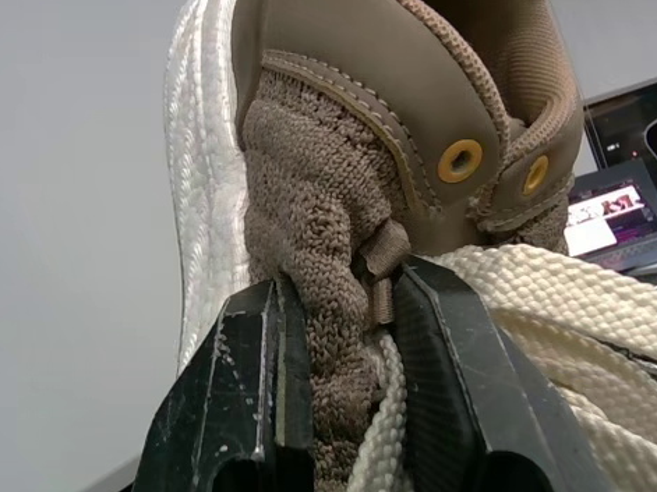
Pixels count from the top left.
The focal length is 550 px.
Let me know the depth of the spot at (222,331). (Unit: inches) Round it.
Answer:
~3 inches
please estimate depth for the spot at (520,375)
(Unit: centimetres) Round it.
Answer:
~7 centimetres
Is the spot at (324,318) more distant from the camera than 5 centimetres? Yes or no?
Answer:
yes
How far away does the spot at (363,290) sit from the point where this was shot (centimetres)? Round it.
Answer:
~8 centimetres
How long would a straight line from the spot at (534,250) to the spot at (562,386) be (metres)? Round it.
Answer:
~0.02 metres
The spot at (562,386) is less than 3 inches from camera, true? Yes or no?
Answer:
no
